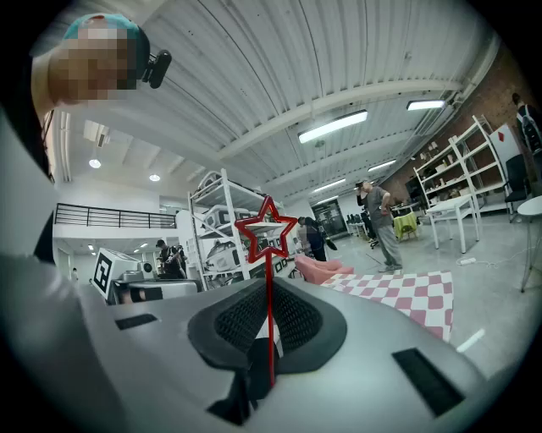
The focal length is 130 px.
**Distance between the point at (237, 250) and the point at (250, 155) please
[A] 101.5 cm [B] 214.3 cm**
B

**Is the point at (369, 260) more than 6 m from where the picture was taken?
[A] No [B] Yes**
A

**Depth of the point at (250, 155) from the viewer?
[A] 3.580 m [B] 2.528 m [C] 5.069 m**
B

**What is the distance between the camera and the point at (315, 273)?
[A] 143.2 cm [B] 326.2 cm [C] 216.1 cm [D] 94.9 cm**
A

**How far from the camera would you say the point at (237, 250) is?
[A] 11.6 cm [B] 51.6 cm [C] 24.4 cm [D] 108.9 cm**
D

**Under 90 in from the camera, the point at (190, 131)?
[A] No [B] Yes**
B

